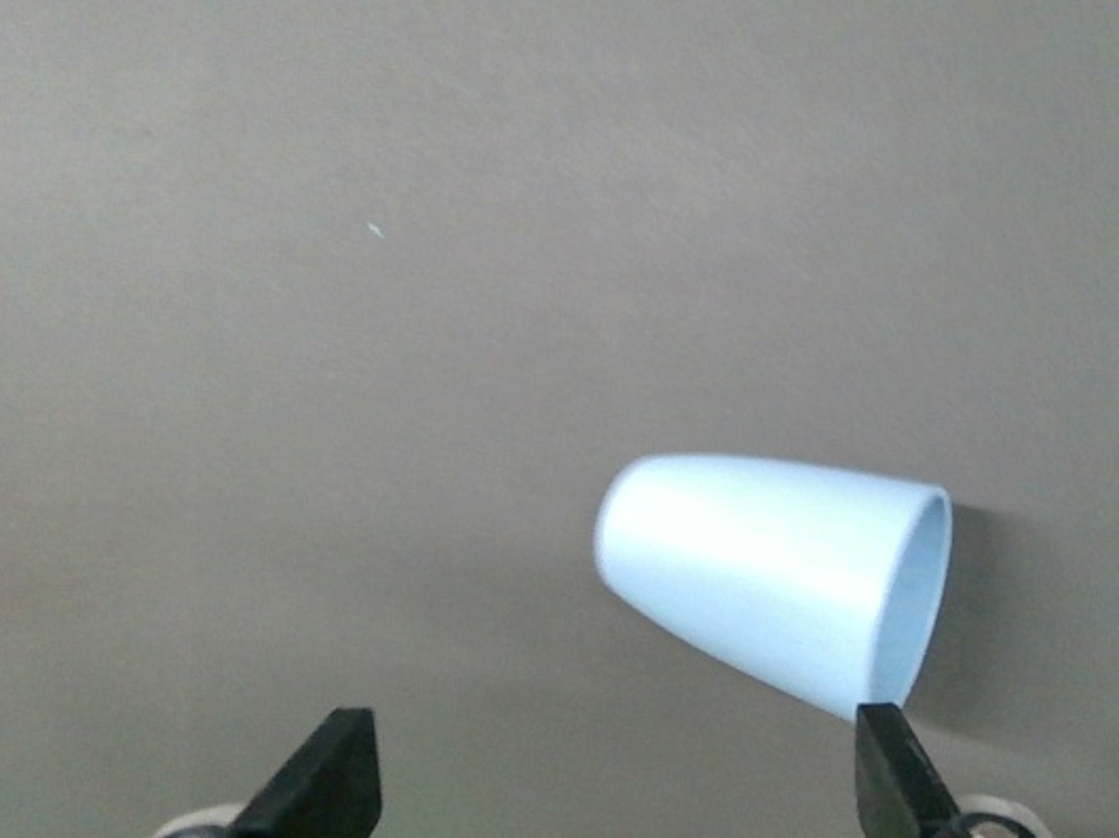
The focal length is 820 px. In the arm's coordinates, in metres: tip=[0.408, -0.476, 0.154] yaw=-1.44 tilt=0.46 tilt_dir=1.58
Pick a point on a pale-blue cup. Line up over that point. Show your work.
Pale-blue cup: at (799, 573)
Where the gripper would land: (767, 647)
Gap right in the picture: about 0.010 m
Gap up in the picture: about 0.023 m
Picture right, in the arm's axes = (cos(yaw), sin(yaw)) = (cos(-1.44), sin(-1.44)) = (0.130, -0.991)
Picture up, in the arm's axes = (-sin(yaw), cos(yaw)) = (0.991, 0.130)
Move = gap right * picture right + gap up * picture up = 0.010 * (0.130, -0.991) + 0.023 * (0.991, 0.130) = (0.024, -0.007) m
New position = tip + move = (0.408, -0.476) + (0.024, -0.007) = (0.432, -0.483) m
Distance to move = sqrt(0.024^2 + (-0.007)^2) = 0.025 m
Lined up already (within 0.02 m)? 0.025 >= 0.02, so no
